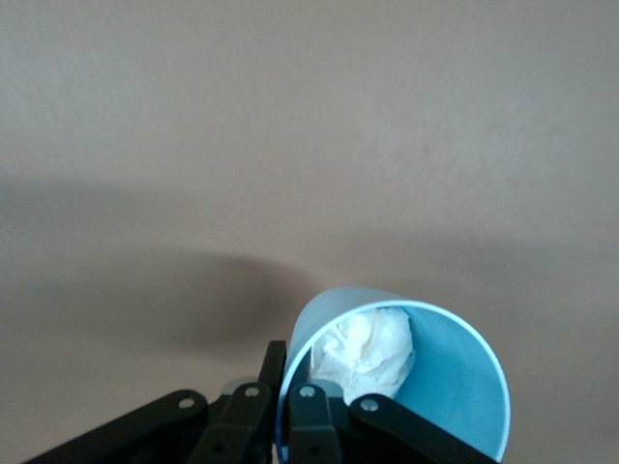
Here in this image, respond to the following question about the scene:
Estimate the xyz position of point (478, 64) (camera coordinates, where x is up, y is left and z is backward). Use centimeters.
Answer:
(11.7, -11.2, -25.2)

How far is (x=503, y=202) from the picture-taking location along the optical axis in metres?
0.270

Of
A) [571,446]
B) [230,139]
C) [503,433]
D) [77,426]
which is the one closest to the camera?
[503,433]

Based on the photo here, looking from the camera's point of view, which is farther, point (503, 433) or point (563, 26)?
point (563, 26)

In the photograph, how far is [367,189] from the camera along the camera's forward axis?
0.848 feet

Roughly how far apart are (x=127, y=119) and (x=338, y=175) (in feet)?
0.456

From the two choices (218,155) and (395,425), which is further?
(218,155)

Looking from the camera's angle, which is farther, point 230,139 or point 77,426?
point 77,426

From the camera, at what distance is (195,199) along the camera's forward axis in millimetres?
247

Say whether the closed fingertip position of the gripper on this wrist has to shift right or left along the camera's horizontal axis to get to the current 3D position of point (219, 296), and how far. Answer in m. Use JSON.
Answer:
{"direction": "left", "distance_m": 0.055}

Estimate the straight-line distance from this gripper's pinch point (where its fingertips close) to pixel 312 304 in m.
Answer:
0.045

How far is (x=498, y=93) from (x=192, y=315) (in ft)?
0.859

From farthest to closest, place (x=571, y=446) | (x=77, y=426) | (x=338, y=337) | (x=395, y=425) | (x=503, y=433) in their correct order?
(x=571, y=446) > (x=77, y=426) > (x=338, y=337) > (x=503, y=433) > (x=395, y=425)

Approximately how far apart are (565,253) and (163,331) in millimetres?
301

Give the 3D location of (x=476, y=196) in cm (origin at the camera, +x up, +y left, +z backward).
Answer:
(2.8, -11.7, -26.7)

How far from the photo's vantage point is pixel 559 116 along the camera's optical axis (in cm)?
26.5

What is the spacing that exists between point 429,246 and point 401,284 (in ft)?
0.111

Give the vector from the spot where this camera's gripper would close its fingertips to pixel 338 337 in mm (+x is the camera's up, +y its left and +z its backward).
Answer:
(14, -23, -13)

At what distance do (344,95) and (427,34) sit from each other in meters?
0.068

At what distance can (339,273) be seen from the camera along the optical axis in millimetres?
267

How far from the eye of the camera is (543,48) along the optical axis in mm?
255

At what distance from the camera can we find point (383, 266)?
0.269 meters

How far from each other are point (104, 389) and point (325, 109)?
0.811ft

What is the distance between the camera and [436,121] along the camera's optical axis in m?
0.256

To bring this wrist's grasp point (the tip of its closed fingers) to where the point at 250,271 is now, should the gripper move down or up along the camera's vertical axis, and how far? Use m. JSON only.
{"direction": "up", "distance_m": 0.038}

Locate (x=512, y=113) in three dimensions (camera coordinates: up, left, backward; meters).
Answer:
(0.086, -0.140, -0.261)

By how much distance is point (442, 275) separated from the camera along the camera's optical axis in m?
0.275
